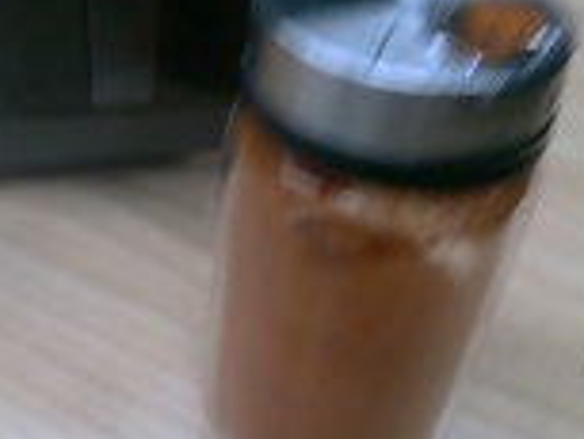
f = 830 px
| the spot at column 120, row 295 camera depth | 23.9 centimeters. |
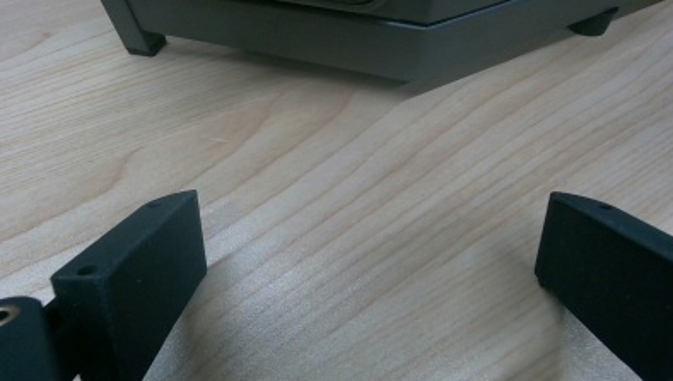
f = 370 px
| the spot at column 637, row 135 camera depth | 17.4 centimeters. |
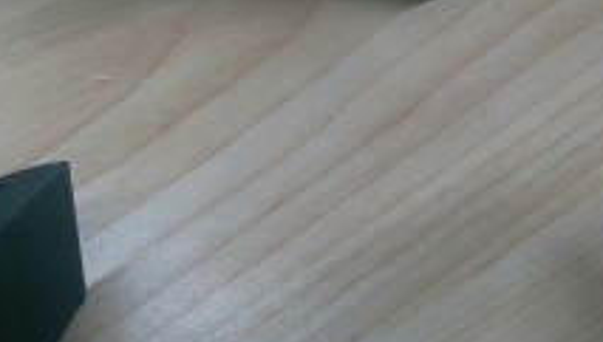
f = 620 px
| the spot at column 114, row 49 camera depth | 17.9 centimeters. |
